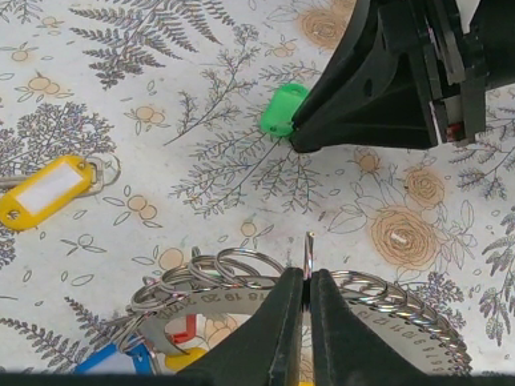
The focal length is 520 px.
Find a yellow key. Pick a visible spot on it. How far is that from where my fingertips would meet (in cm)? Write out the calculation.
Where the fingertips would meet: at (303, 277), depth ~ 14.9 cm
Yellow key: at (45, 189), depth ~ 25.1 cm
Ahead = object depth - fingertip depth = 25.1 - 14.9 = 10.2 cm
Right of the fingertips ~ -12.8 cm
Down from the fingertips ~ -3.0 cm
Straight-line distance = sqrt(ahead**2 + right**2 + down**2) = sqrt(10.2**2 + (-12.8)**2 + (-3.0)**2) = 16.6 cm
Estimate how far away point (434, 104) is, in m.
0.240
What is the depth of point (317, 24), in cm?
37.4
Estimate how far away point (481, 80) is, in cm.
21.0
